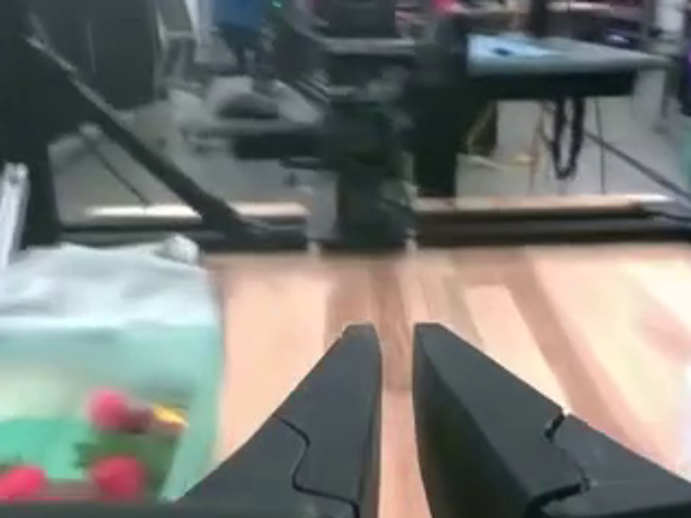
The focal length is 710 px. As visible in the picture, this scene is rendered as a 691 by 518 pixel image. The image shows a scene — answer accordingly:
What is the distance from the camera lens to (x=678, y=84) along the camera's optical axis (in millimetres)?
4839

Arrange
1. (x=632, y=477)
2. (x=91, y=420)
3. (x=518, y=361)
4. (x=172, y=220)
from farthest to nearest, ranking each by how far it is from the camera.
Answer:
1. (x=172, y=220)
2. (x=518, y=361)
3. (x=91, y=420)
4. (x=632, y=477)

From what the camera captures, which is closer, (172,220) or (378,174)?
(378,174)

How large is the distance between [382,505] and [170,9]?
4.72 m

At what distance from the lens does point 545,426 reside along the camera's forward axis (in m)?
0.07

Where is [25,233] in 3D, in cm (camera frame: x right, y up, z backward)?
(-35.0, 2.8, -76.5)

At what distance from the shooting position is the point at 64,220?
849mm

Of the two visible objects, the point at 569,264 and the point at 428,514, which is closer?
the point at 428,514

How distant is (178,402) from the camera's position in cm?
50.7

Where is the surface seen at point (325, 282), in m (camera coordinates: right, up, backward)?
(-0.021, -0.023, -0.727)

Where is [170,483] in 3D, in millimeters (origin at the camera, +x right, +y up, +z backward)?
(-101, -129, -412)

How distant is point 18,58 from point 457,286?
505 millimetres

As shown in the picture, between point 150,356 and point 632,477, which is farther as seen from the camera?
point 150,356

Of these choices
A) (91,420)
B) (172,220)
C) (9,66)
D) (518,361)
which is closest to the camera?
(91,420)

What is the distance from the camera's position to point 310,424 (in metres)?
0.07

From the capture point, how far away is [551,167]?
1682 mm

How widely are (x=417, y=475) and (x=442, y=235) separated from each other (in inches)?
15.66

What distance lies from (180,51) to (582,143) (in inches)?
147.07

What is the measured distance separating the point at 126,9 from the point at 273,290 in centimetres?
419.4

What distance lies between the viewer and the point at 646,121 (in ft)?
16.11

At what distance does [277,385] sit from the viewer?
0.55 meters

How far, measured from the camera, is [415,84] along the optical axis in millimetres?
634

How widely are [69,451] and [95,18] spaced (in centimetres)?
428.8
